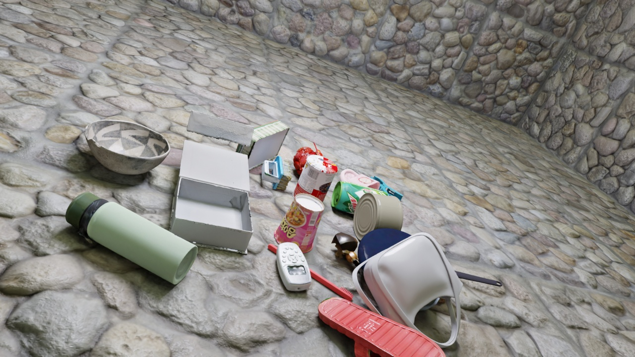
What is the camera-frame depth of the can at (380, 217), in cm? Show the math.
Edge pixels: (353, 216), (403, 216)
True span across the line of sight ≈ 12.8 cm
Span in pixels = 403 - 353 = 50 px
Focal length ≈ 460 px
Depth = focal length × true span / span in pixels = 460 × 12.8 / 50 = 117.8 cm
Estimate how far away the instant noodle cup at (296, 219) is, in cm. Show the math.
Edge pixels: (310, 194), (291, 242)
True span across the line of sight ≈ 11.7 cm
Span in pixels = √((310 - 291)² + (242 - 194)²) = 52 px
Depth = focal length × true span / span in pixels = 460 × 11.7 / 52 = 103.5 cm
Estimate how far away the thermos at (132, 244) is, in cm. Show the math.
Edge pixels: (69, 204), (190, 267)
True span across the line of sight ≈ 24.2 cm
Span in pixels = √((190 - 69)² + (267 - 204)²) = 136 px
Depth = focal length × true span / span in pixels = 460 × 24.2 / 136 = 81.9 cm
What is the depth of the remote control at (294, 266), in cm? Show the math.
Edge pixels: (285, 242), (300, 291)
True span across the line of sight ≈ 10.5 cm
Span in pixels = √((300 - 285)² + (291 - 242)²) = 51 px
Depth = focal length × true span / span in pixels = 460 × 10.5 / 51 = 94.7 cm
